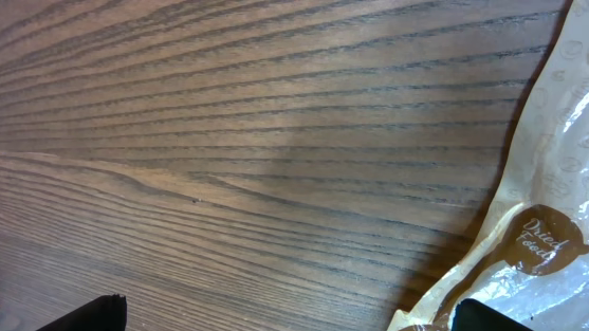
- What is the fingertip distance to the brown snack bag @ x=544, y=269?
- about 8.3 cm
